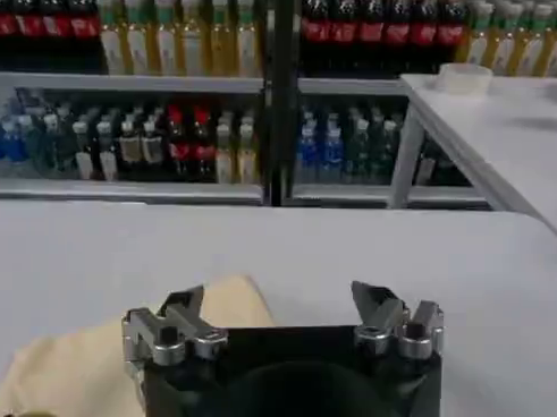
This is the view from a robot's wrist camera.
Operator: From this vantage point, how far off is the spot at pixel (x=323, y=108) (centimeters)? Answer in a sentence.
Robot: Looking through the camera, the spot at pixel (x=323, y=108) is about 124.1 centimeters away.
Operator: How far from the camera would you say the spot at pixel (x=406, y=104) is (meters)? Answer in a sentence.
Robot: The camera is separated from the spot at pixel (x=406, y=104) by 1.229 meters.
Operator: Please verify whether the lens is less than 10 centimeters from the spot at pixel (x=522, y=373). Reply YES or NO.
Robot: NO.
